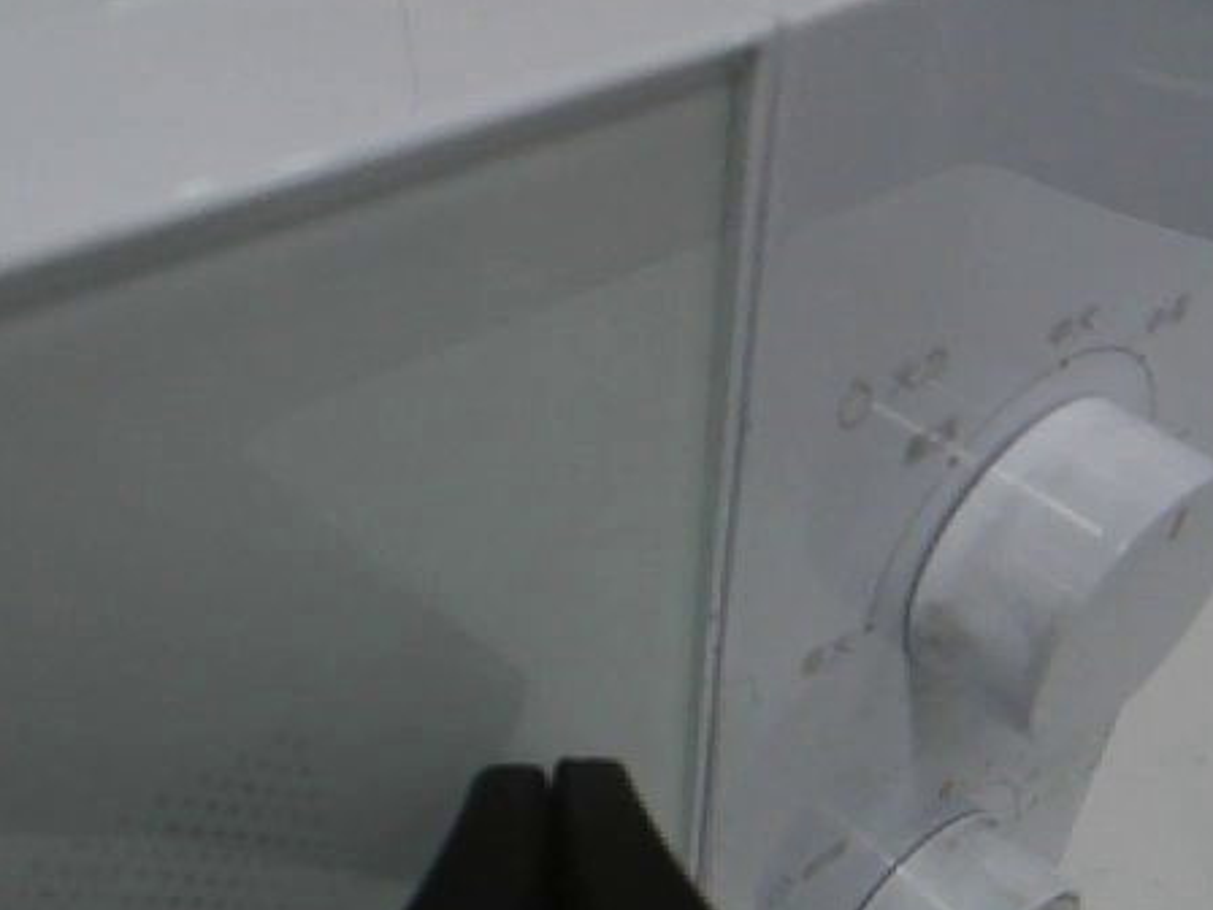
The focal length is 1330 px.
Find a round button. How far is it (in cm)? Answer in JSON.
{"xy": [1073, 567], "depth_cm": 14.1}
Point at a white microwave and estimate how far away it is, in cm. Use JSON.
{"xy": [255, 413], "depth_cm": 9.0}
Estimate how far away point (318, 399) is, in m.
0.092
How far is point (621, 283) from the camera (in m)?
0.102
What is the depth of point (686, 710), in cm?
13.9
